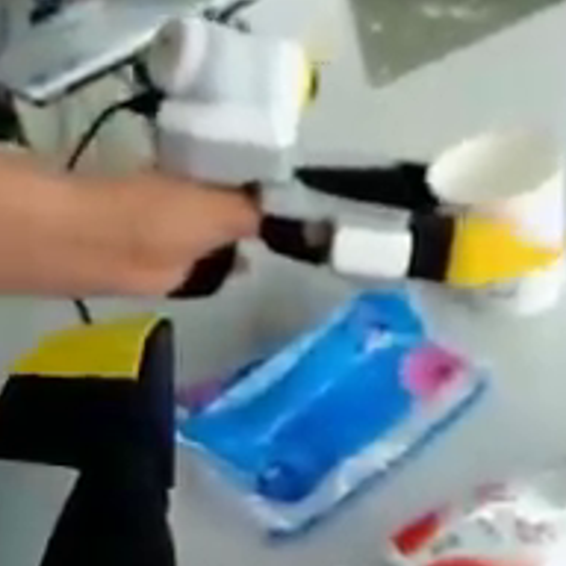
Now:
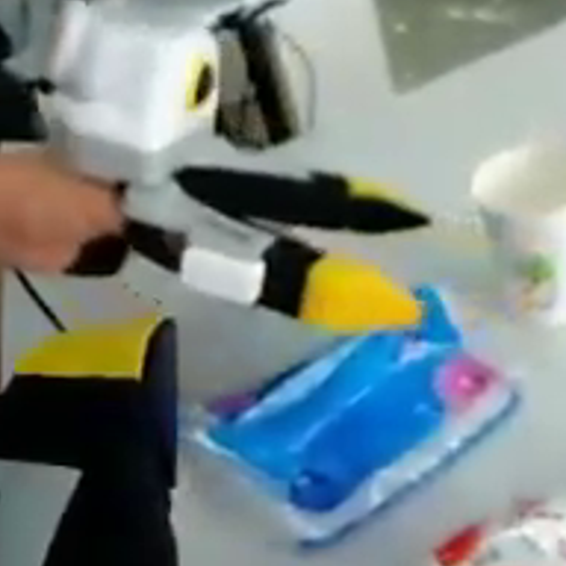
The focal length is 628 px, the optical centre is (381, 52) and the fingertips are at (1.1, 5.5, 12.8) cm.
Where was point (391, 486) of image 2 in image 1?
[358, 476]
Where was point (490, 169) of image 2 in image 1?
[451, 158]
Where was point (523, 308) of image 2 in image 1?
[486, 297]
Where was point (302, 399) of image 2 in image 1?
[266, 390]
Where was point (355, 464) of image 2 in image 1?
[322, 454]
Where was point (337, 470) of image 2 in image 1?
[305, 460]
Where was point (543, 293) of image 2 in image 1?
[507, 282]
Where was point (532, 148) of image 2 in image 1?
[493, 137]
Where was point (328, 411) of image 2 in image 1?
[295, 402]
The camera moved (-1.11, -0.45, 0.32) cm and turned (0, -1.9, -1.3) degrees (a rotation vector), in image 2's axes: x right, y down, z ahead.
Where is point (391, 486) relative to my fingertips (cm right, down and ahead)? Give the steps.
Match in image 1: (358, 476)
Lens distortion: too large to triangulate
Estimated depth ≈ 22.2 cm
Right of the camera ≈ 0.4 cm
Down from the camera ≈ 18.7 cm
From the fingertips = (right, down, depth) - fingertips = (0.4, 18.7, 22.2) - (1.1, 5.5, 12.8) = (-0.7, 13.2, 9.4) cm
Is that point where the fingertips would close? no
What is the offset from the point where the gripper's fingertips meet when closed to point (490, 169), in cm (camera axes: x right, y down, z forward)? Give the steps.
Match in image 1: (451, 158)
Lens distortion: too large to triangulate
Estimated depth ≈ 33.5 cm
Right of the camera ≈ 6.0 cm
Down from the camera ≈ 6.4 cm
From the fingertips = (right, down, depth) - fingertips = (6.0, 6.4, 33.5) - (1.1, 5.5, 12.8) = (4.9, 0.9, 20.7) cm
Is that point where the fingertips would close? no
